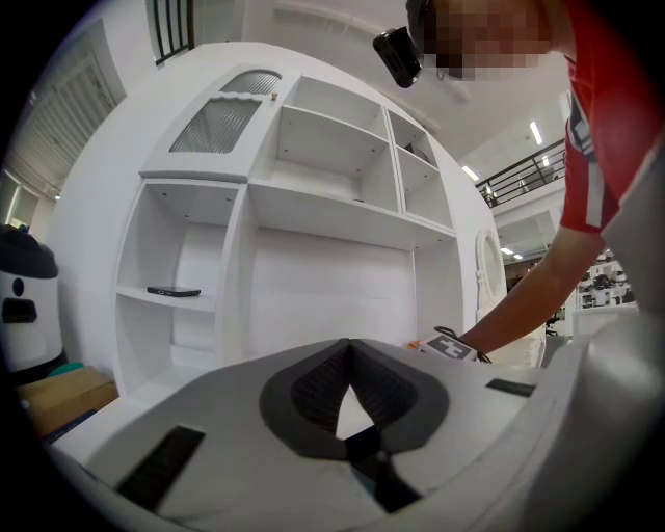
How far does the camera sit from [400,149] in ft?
1.559

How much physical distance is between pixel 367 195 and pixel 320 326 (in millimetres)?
526

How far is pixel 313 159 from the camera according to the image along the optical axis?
55.5 cm

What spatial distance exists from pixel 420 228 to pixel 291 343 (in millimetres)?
550

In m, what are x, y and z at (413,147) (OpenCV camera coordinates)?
(0.321, -0.498, 0.531)

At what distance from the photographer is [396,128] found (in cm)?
61.0

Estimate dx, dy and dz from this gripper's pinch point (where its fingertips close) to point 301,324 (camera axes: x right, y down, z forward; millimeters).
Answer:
(-124, 144, 381)

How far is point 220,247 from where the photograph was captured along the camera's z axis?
1.406ft

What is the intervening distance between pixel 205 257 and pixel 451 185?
5.365 ft

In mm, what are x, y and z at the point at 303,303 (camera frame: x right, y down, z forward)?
(-110, 130, 505)

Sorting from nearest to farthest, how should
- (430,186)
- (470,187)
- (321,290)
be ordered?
(321,290)
(430,186)
(470,187)

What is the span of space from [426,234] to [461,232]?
78.6 centimetres

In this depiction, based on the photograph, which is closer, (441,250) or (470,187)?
(441,250)

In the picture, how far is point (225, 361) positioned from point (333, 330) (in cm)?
35.6

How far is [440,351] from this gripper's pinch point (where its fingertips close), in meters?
0.139

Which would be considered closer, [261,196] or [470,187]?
[261,196]

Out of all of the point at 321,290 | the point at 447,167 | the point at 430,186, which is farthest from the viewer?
the point at 447,167

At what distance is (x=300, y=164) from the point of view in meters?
0.579

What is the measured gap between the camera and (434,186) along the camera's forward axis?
57.9 centimetres

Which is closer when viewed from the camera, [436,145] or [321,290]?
[321,290]

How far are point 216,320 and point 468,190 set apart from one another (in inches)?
78.51

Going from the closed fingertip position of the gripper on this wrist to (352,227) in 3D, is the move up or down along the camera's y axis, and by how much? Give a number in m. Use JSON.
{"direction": "up", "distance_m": 0.171}

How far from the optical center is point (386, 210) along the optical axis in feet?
1.267

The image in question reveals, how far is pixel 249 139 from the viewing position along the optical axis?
27.2 cm

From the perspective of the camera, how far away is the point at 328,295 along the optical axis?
53.9cm

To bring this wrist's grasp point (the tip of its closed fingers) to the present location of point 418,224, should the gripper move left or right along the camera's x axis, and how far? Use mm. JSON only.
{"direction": "right", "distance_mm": 234}

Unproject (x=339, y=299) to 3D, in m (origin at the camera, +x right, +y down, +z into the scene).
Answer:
(0.008, 0.125, 0.549)
